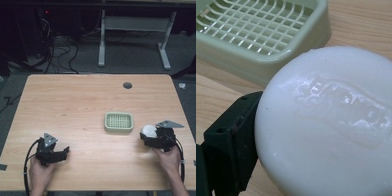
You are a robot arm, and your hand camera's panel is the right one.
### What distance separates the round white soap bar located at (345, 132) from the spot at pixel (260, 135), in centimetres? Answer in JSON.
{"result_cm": 3.0}

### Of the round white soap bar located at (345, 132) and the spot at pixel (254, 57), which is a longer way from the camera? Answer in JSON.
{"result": "spot at pixel (254, 57)"}

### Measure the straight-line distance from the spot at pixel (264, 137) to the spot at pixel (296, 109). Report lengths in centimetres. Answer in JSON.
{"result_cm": 1.5}

